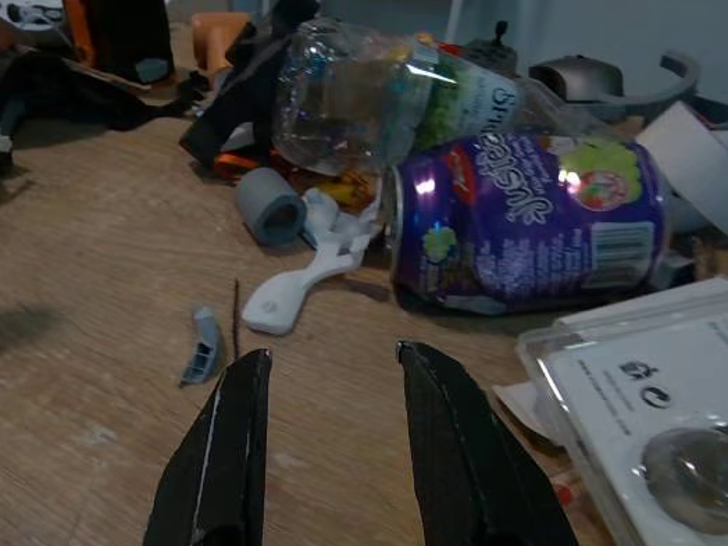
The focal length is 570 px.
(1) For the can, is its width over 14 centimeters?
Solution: no
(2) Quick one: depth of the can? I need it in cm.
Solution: 21.5 centimeters
